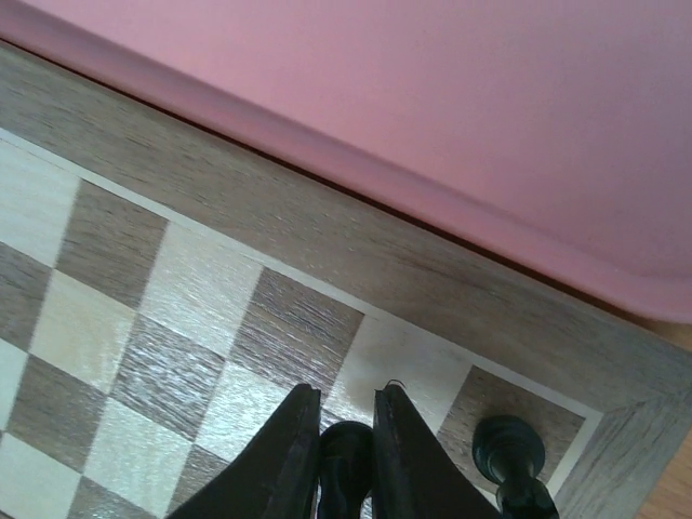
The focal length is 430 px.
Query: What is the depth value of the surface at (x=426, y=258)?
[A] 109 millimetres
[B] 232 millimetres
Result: [A] 109 millimetres
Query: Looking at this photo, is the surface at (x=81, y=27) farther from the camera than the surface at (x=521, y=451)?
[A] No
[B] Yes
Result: [B] Yes
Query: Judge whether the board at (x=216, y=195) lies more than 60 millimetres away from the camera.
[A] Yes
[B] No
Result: [A] Yes
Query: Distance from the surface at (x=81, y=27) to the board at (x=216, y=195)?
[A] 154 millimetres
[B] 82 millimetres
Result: [B] 82 millimetres
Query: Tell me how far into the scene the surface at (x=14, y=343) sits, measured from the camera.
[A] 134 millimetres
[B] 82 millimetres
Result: [A] 134 millimetres
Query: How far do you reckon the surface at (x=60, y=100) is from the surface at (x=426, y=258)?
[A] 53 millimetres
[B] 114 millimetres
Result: [B] 114 millimetres
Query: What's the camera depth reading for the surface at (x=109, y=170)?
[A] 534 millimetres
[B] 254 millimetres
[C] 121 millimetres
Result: [C] 121 millimetres
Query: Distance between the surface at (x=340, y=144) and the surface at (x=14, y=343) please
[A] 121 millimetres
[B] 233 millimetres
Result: [A] 121 millimetres
